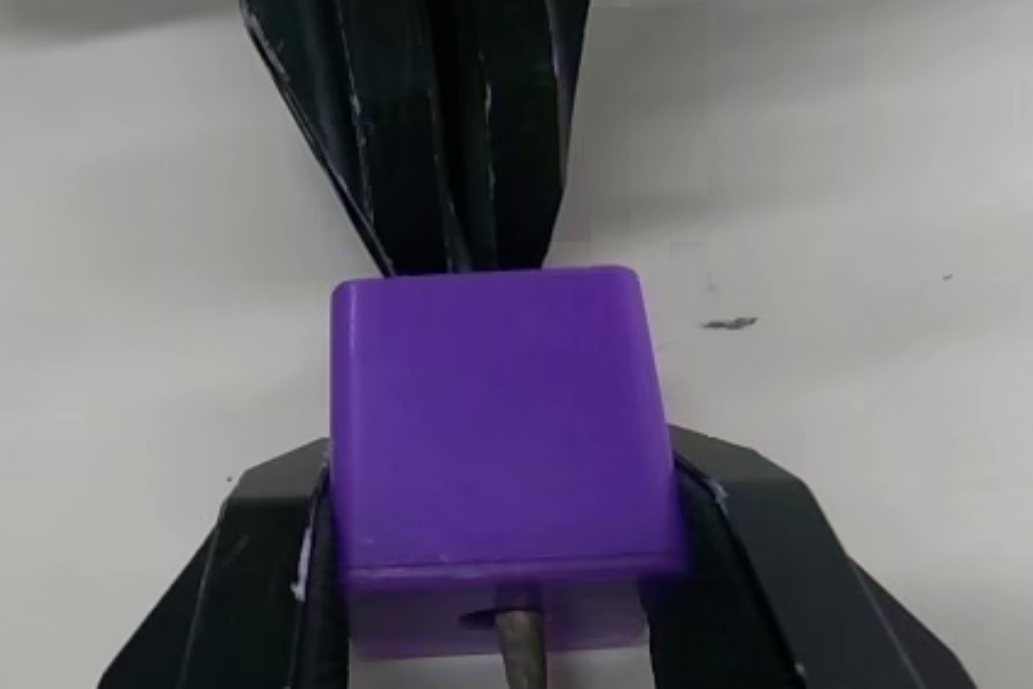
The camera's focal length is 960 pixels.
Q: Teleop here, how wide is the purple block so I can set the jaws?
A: 2.8 cm
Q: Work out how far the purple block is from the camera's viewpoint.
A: 8.0 cm
